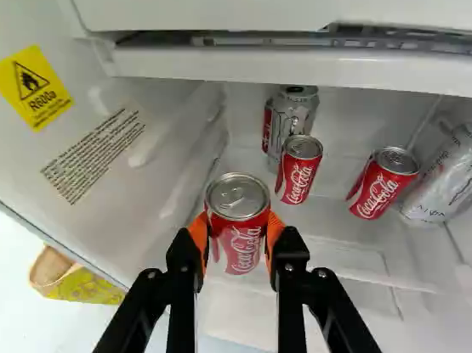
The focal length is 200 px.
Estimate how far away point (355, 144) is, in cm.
41.9
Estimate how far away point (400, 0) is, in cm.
7.7
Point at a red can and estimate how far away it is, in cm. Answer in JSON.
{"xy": [390, 169], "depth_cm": 24.8}
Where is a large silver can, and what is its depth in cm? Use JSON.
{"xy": [296, 102], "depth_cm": 27.6}
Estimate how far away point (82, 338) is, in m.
0.552
